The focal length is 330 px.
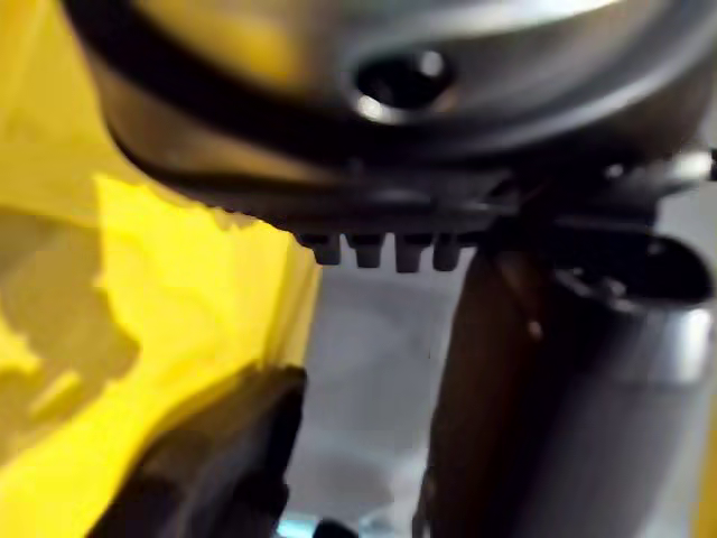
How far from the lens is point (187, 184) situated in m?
0.074

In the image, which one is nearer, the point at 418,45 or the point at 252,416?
the point at 418,45

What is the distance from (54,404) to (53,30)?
11.4 centimetres

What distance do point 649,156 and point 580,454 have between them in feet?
0.153

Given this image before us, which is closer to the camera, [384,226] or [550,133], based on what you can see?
[550,133]

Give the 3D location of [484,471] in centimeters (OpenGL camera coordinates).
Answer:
(2.1, -3.4, -6.3)

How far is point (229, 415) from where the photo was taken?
68 millimetres

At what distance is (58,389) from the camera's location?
0.109 metres

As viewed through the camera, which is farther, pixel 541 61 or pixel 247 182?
pixel 247 182

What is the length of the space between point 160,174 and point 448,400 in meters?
0.081

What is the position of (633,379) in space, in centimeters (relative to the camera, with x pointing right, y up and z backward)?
(3.5, -1.2, -4.5)

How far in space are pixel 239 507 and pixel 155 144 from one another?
2.91 inches

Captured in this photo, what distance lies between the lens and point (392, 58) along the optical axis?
0.158 ft

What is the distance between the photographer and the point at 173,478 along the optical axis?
0.241 feet

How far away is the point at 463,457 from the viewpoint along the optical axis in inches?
2.72

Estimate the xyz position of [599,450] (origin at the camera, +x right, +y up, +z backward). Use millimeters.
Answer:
(33, -24, -49)

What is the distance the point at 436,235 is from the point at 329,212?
0.033 meters

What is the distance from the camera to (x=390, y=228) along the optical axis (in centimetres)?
7.8

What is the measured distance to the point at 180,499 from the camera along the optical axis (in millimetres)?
75

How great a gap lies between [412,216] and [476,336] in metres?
0.028

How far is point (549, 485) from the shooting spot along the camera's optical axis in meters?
0.054
